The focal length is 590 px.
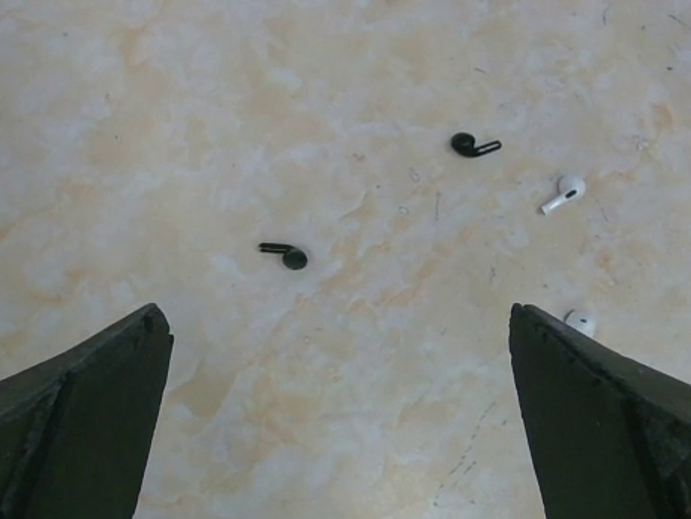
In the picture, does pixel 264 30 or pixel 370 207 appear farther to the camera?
pixel 264 30

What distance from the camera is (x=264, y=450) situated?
1.128 feet

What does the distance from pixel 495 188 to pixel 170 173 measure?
0.214m

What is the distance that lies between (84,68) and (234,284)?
0.190m

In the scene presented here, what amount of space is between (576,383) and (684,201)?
33.0 cm

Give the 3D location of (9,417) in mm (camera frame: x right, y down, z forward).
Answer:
(-46, 22, 79)

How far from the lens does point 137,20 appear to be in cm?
41.0

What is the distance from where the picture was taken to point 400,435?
1.136ft

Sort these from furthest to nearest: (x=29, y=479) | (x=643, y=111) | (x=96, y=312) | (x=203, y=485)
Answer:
(x=643, y=111), (x=96, y=312), (x=203, y=485), (x=29, y=479)

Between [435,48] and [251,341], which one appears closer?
[251,341]

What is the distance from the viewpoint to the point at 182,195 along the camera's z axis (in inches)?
14.96

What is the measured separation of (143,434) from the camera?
129mm

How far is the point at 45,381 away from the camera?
9.5cm

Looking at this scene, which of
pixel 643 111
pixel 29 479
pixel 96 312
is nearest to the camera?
pixel 29 479

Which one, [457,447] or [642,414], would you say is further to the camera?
[457,447]

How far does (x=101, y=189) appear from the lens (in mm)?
381

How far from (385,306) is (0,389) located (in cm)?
28.3

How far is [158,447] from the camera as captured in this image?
344 mm

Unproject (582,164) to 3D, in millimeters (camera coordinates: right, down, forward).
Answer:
(156, -63, 386)

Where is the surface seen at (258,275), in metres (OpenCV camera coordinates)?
(-0.055, 0.010, 0.368)

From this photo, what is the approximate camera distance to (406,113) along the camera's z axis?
39.4 centimetres

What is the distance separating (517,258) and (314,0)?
23.1 cm

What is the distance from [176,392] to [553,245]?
0.251 m
